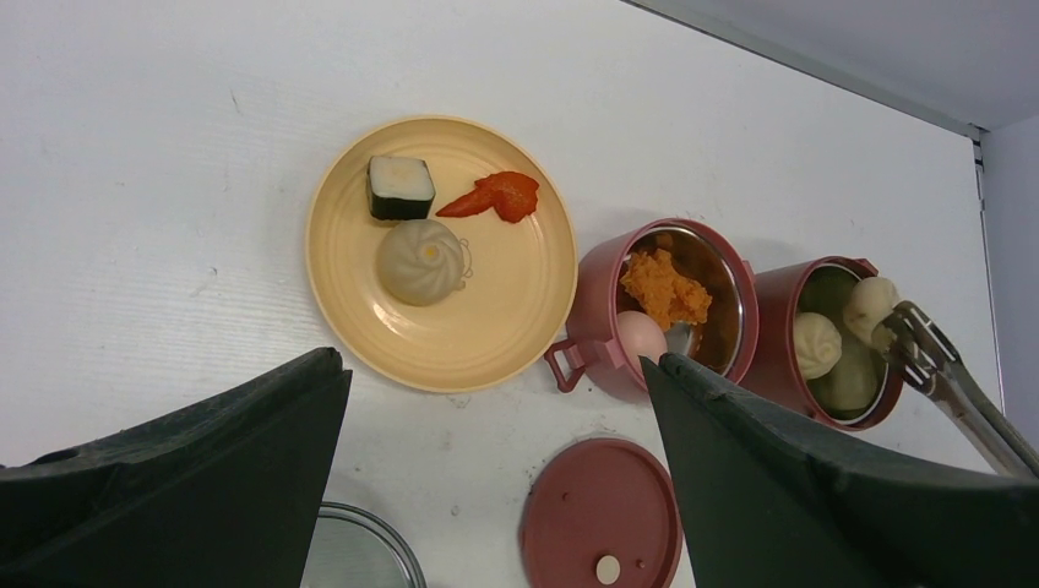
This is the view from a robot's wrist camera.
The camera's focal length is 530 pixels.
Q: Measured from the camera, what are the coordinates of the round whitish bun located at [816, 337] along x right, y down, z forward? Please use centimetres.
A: (25.8, 3.2, 45.2)
